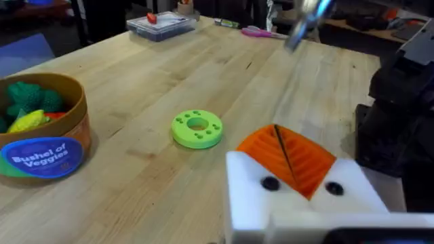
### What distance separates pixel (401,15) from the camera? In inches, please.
About 73.9 inches

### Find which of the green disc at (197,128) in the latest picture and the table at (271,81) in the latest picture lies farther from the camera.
The table

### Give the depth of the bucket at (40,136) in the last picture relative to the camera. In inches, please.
About 10.8 inches

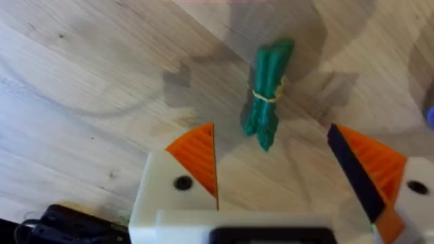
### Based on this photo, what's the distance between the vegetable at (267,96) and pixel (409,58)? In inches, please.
About 5.5 inches

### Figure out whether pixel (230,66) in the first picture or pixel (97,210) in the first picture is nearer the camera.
Pixel (97,210) in the first picture

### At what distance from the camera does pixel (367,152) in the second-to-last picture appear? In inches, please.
About 16.2 inches

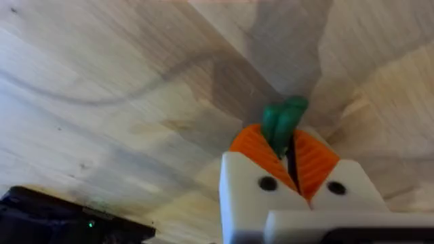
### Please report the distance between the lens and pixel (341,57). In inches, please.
About 6.5 inches

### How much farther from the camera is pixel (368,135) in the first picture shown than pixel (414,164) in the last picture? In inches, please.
6.8 inches

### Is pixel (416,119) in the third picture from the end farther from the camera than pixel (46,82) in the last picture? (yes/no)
Yes

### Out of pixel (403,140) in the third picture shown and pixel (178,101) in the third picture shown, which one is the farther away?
Pixel (403,140) in the third picture shown

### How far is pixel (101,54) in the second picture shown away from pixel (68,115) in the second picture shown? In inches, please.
About 3.0 inches

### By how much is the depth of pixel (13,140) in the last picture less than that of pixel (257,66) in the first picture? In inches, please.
17.8 inches

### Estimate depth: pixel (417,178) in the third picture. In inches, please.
About 11.2 inches

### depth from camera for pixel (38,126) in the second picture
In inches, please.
About 9.5 inches

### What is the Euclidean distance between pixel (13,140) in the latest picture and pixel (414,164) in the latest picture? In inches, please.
About 15.6 inches

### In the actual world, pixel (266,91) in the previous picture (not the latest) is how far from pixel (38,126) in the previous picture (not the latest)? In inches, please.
About 8.7 inches

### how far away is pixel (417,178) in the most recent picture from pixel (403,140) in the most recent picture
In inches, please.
About 3.6 inches

